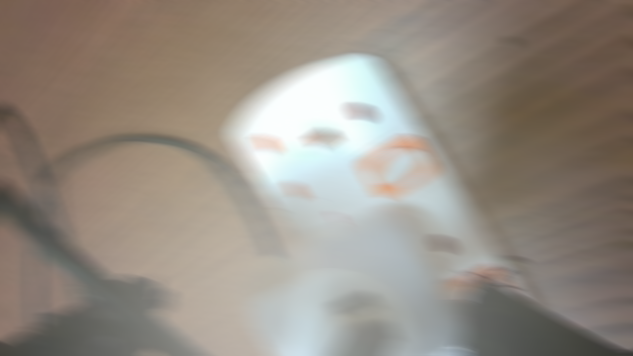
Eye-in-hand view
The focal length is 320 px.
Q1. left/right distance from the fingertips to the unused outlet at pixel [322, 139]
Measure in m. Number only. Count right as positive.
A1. 0.003

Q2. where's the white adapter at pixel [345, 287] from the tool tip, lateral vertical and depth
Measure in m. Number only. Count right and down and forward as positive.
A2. (0.009, -0.005, -0.002)

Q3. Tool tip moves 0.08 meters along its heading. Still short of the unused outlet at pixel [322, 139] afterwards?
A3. no

